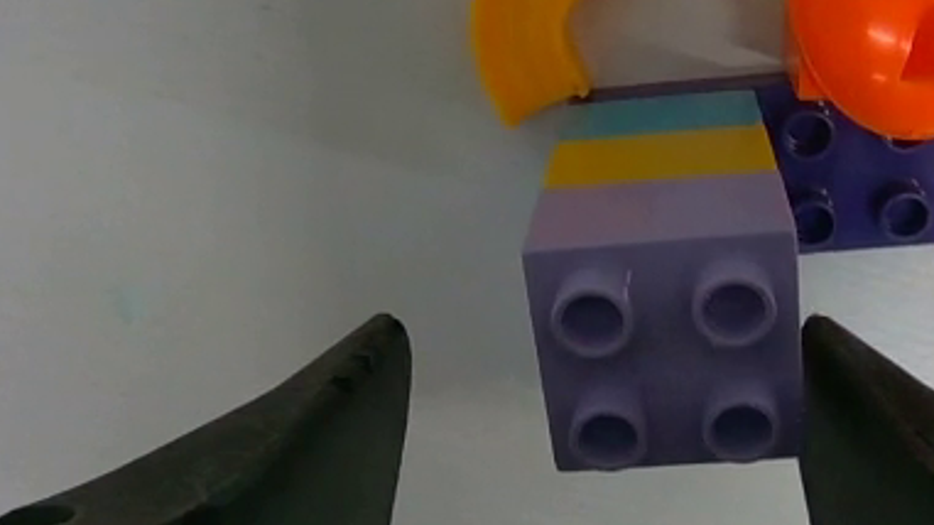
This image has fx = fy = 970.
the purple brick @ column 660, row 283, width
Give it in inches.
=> ~1.2 inches.
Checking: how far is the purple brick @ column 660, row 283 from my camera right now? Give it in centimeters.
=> ~11.0 centimeters.
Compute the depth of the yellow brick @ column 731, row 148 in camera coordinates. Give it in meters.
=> ~0.134 meters.
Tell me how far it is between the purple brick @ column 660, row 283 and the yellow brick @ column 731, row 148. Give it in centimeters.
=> ~3.1 centimeters.
